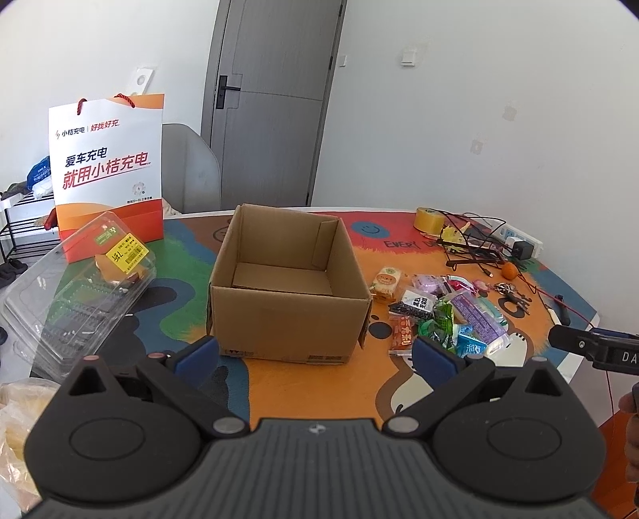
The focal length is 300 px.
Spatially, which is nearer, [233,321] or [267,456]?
[267,456]

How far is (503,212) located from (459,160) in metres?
0.287

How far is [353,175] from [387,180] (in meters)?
0.332

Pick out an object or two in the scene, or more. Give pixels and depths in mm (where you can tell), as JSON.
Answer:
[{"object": "orange-white paper bag", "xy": [107, 168], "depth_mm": 368}, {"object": "clear plastic clamshell", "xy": [80, 288]}]

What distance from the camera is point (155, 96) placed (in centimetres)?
36.5

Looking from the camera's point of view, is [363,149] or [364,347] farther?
[363,149]

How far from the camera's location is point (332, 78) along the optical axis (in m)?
1.831

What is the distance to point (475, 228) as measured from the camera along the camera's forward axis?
0.867 meters

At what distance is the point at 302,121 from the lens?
77.12 inches

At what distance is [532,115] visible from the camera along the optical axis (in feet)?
2.294

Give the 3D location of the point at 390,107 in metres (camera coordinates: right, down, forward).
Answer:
(0.393, -0.839, 1.361)

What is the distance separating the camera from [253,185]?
82.00 inches

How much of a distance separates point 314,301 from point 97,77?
6.590ft

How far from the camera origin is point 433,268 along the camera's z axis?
57.5cm

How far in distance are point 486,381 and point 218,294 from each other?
0.751 feet

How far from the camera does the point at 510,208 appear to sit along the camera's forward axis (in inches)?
33.99

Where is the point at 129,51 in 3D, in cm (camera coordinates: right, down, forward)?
(-114.2, -132.3, 117.7)

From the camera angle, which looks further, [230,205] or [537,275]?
[230,205]
